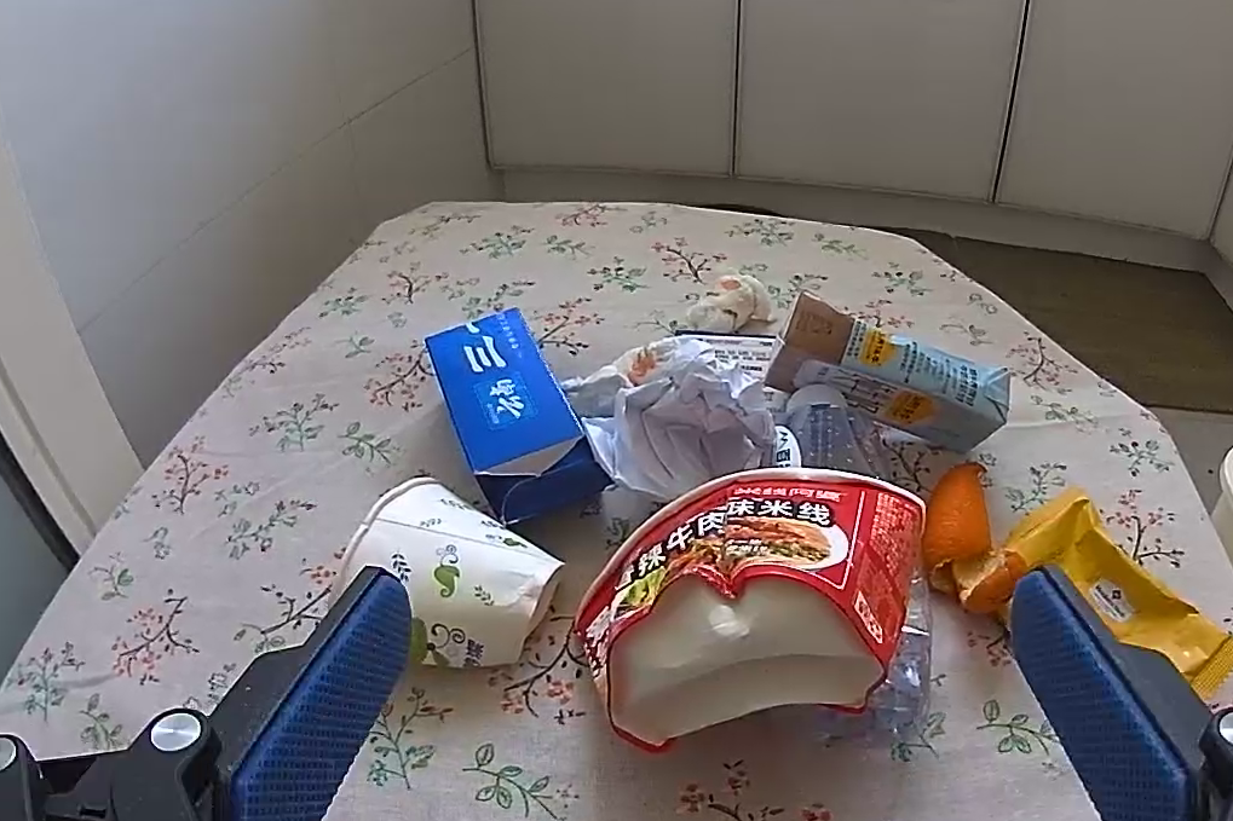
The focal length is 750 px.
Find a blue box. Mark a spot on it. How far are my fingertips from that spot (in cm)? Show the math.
Where the fingertips would meet: at (713, 565), depth: about 13.1 cm
Blue box: at (523, 445), depth: about 32.8 cm
Forward = object depth - fingertip depth = 32.8 - 13.1 = 19.7 cm
Right of the fingertips: about -8.6 cm
Down from the fingertips: about -0.1 cm
Total distance = sqrt(forward^2 + right^2 + down^2) = sqrt(19.7^2 + (-8.6)^2 + (-0.1)^2) = 21.5 cm
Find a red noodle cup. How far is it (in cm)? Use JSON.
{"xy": [765, 587], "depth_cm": 21.2}
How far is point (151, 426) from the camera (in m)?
0.487
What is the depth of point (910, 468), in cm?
37.7
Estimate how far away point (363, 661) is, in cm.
8.9
